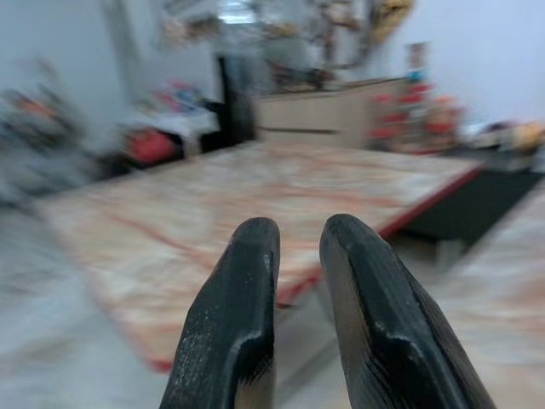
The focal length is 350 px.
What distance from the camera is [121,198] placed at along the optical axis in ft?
3.207

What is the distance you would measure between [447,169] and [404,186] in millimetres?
175

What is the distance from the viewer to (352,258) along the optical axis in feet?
0.249

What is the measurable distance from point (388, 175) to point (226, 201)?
42.6 centimetres

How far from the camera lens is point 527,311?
36.9 centimetres

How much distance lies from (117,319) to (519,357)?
1.435ft

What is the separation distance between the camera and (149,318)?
0.429m

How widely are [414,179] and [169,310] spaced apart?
2.201 ft

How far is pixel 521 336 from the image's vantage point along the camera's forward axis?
13.25 inches

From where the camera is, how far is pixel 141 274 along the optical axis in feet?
1.738

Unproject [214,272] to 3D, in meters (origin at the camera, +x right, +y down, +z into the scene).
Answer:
(-0.013, 0.016, 0.078)

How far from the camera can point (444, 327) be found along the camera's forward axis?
0.228ft

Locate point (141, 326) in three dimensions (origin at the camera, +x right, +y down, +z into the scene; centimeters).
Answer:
(-15.8, 15.0, 41.5)

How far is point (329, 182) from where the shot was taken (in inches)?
34.69

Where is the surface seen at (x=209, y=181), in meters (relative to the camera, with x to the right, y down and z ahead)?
(-0.187, -0.063, 1.029)

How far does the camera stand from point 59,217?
0.897 m

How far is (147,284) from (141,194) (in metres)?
0.530
